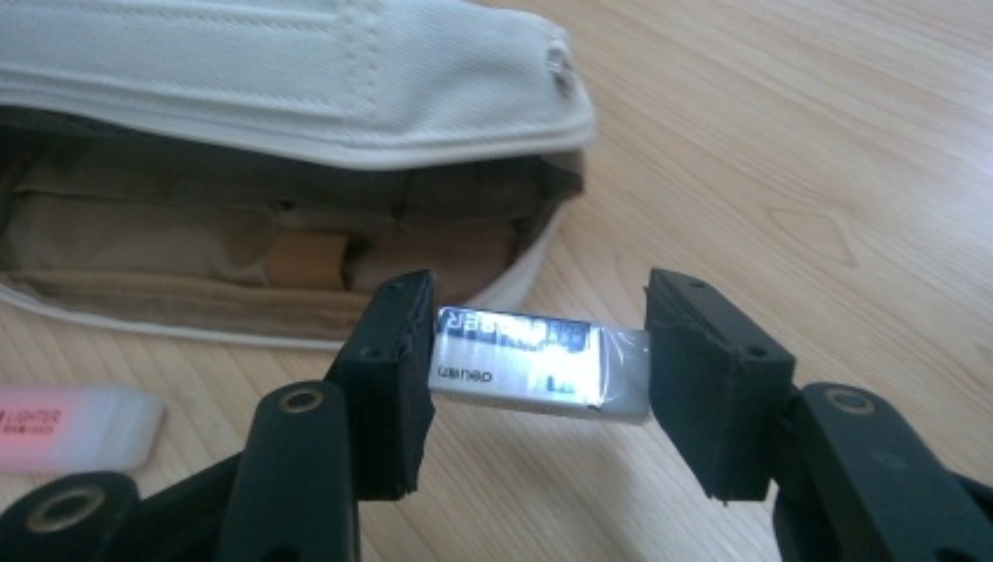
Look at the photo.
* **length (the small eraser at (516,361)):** 4 centimetres
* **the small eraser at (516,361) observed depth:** 9 centimetres
